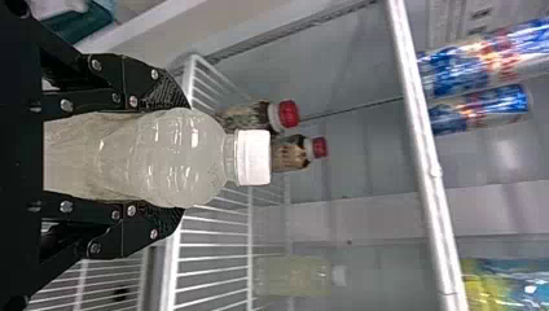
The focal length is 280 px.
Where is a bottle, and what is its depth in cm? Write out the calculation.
Position in the image: (161, 157)
Edge pixels: (157, 112), (157, 205)
Apparent span = 205 − 112 = 93 px
Physical span ≈ 4.6 cm
Depth = focal length × physical span / apparent span = 280 × 4.6 / 93 = 13.8 cm
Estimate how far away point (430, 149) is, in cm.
23.1
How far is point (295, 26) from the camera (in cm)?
38.6
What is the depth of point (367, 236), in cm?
55.0
